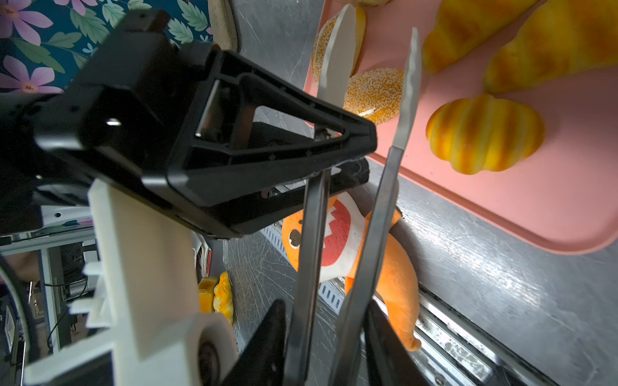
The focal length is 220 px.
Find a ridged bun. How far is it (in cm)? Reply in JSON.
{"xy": [485, 133], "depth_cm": 18.5}
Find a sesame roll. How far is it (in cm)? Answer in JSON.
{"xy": [374, 93], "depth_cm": 24.6}
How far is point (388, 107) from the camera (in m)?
0.25
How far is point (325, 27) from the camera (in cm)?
28.5
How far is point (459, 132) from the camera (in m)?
0.20
